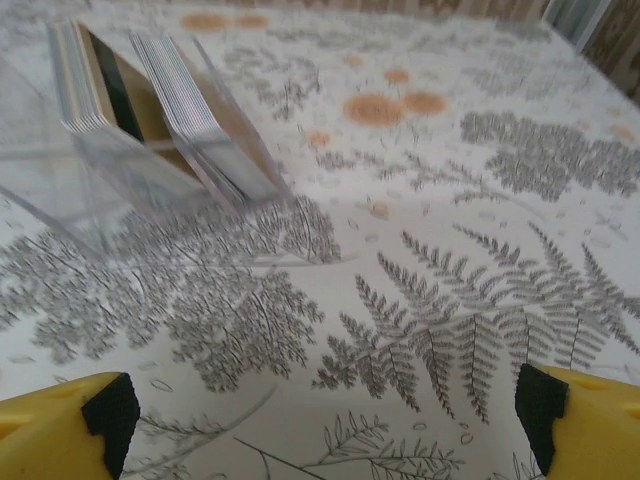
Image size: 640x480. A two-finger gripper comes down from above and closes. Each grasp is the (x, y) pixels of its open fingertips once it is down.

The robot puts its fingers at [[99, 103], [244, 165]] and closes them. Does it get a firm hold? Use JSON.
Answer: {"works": false, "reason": "too_narrow"}

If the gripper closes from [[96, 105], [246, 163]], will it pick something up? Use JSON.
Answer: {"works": false, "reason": "too_narrow"}

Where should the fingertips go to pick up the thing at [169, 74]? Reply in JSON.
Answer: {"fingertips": [[54, 133], [251, 107]]}

